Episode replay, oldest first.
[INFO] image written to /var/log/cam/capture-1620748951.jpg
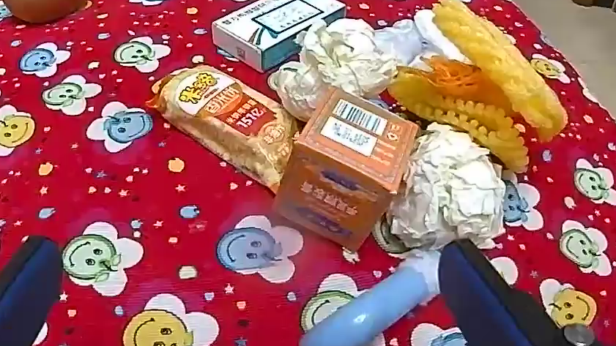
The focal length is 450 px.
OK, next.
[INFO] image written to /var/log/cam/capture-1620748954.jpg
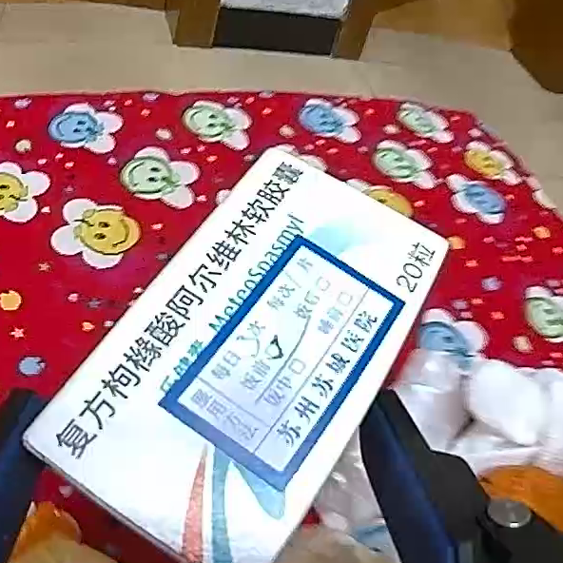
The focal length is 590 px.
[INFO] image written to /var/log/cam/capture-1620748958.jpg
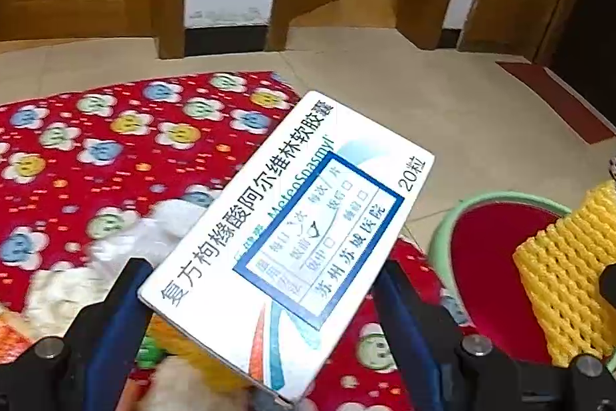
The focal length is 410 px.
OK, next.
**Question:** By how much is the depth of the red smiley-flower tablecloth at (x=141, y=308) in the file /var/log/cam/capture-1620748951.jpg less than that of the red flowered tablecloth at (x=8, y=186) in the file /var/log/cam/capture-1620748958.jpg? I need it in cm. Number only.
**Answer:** 12

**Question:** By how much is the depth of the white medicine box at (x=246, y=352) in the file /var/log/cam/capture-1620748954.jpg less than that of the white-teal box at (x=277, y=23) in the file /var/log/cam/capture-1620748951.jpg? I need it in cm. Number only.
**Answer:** 20

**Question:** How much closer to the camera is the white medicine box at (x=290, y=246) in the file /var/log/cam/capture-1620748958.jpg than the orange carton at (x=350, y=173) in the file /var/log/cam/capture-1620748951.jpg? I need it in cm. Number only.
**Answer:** 6

